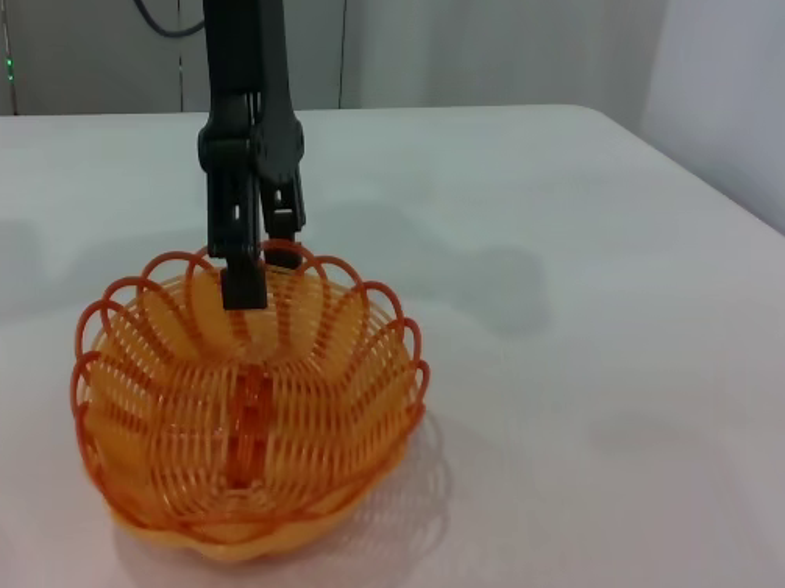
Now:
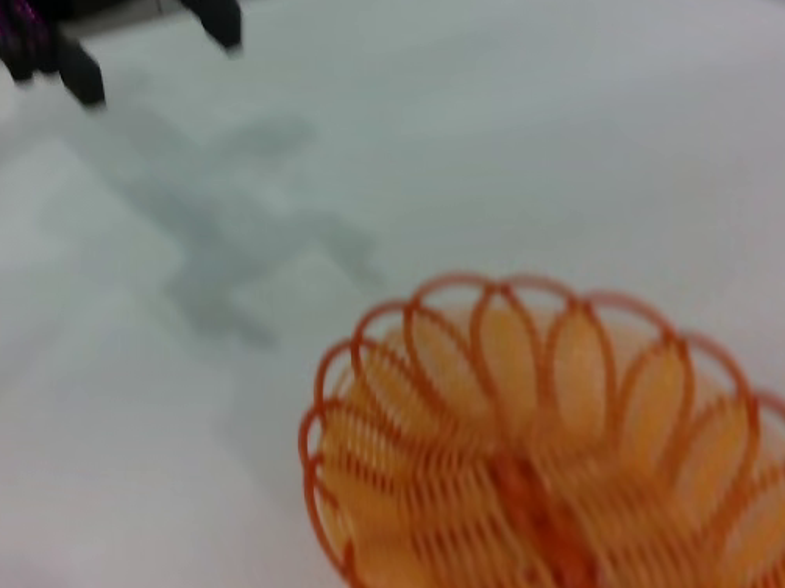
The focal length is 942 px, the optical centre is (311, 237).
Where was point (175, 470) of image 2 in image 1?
[47, 581]
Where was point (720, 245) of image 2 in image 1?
[673, 469]
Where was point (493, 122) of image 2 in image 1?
[469, 289]
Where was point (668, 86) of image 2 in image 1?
[648, 296]
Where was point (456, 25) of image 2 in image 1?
[452, 187]
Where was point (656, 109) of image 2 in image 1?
[632, 316]
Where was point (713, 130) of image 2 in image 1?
[685, 350]
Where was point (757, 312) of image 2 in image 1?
[700, 550]
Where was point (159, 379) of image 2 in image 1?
[60, 476]
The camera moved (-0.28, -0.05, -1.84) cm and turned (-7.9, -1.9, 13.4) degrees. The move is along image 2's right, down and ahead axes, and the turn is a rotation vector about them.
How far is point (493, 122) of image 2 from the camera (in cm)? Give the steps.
Same point in image 1: (469, 289)
Lens distortion: small
Without the rotation = (469, 289) rotated by (7.9, 1.9, -13.4) degrees = (494, 118)
Shift in y = 118 - 122 = -4 px, too small to triangulate
Depth by eye: about 53.9 cm
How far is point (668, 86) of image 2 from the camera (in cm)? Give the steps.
Same point in image 1: (648, 296)
Lens distortion: small
Without the rotation = (648, 296) rotated by (7.9, 1.9, -13.4) degrees = (675, 82)
Shift in x = 675 - 668 = 7 px, too small to triangulate
Depth by eye: about 54.2 cm
